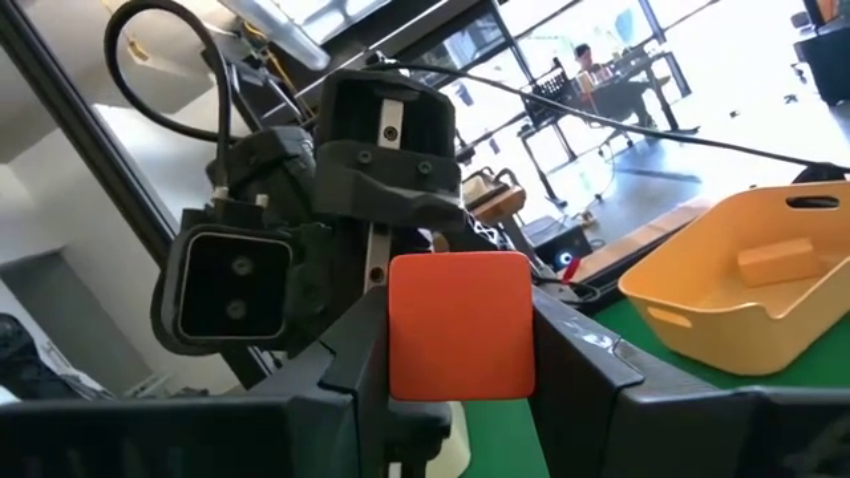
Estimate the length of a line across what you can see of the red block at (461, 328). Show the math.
Real size: about 3.1 cm
Edges: (459, 252), (463, 399)
Size in pixels = sqrt((463 - 459)^2 + (399 - 252)^2) = 147 px
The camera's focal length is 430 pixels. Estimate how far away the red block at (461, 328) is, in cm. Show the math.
Depth = focal length * real size / size in pixels = 430 * 3.1 / 147 = 9.1 cm
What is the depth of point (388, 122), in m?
0.188
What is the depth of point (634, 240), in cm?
67.6
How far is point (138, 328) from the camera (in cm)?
366.4
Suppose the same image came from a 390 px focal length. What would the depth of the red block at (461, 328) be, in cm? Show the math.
Depth = focal length * real size / size in pixels = 390 * 3.1 / 147 = 8.2 cm
